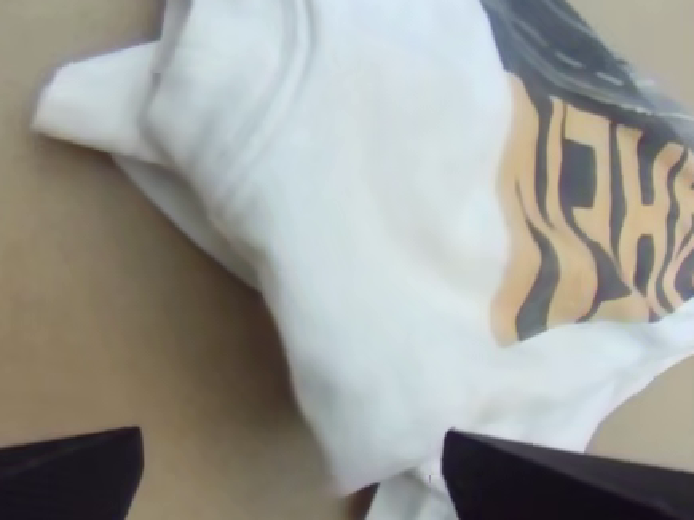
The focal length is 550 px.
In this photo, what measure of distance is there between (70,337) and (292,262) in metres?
0.078

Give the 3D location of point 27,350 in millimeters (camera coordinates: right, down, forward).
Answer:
(-99, 27, 150)

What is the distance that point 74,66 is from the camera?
0.480 feet

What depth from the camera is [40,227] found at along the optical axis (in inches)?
6.05

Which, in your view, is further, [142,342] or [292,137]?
[142,342]

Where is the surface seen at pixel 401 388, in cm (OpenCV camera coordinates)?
(1.6, 3.6, 15.4)

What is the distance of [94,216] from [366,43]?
0.330ft

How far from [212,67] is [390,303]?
8.2 centimetres

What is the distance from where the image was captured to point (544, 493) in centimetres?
7.3

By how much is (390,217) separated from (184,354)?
0.083 meters

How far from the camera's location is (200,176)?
0.139 m

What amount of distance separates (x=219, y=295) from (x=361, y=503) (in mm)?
109

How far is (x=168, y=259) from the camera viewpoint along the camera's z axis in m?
0.177

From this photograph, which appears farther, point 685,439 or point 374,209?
point 685,439

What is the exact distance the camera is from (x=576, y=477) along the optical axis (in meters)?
0.067

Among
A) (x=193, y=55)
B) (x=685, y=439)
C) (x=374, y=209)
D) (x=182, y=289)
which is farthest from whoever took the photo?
(x=685, y=439)

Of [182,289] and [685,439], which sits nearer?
[182,289]

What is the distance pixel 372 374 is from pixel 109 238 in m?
0.093

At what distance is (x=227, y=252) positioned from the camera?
18.4 centimetres

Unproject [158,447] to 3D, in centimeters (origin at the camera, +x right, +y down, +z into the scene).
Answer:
(-6.4, 6.4, 17.2)

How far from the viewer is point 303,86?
0.146 metres

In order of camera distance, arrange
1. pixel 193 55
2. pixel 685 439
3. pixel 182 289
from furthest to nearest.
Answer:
pixel 685 439 > pixel 182 289 > pixel 193 55

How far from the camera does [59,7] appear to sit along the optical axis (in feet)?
0.510
